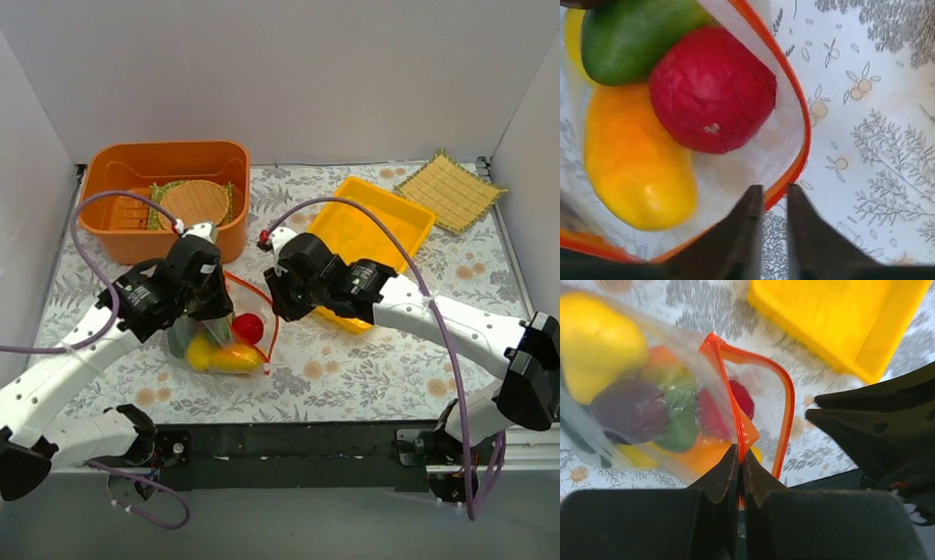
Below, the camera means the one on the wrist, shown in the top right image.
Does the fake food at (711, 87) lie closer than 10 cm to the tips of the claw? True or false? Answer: True.
